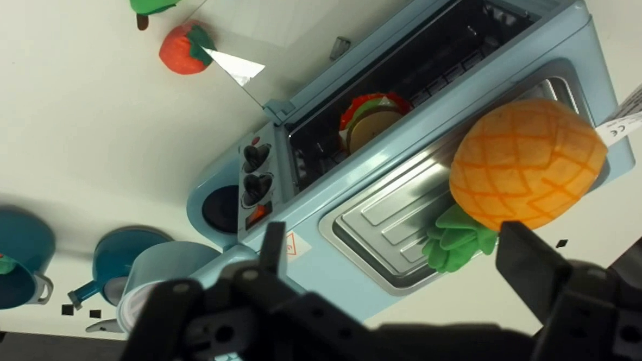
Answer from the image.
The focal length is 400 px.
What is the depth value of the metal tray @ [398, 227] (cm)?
Maybe 35.7 centimeters.
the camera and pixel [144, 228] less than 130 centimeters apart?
Yep
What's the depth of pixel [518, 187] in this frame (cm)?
Its depth is about 25.7 centimeters.
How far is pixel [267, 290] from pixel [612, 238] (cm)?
Straight line: 87.2 centimeters.
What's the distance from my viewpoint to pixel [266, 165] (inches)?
The depth is 16.1 inches.
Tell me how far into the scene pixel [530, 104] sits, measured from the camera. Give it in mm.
Approximately 266 millimeters.
